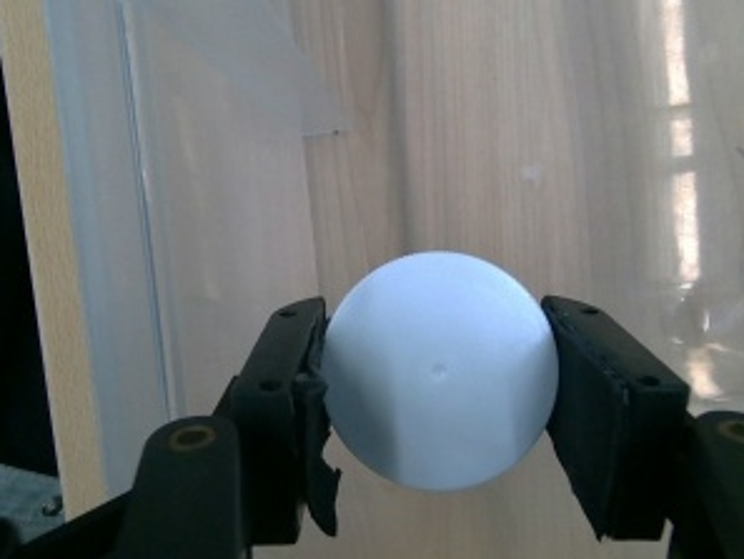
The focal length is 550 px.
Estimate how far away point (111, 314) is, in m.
0.183
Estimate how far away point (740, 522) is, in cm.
5.4
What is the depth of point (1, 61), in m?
0.185
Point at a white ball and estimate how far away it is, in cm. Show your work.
Location: (437, 357)
Endpoints: (440, 251), (440, 490)
Size in pixels = 490 - 251 = 239 px
Real size ≈ 3.9 cm
Depth = focal length × real size / size in pixels = 550 × 3.9 / 239 = 9.0 cm
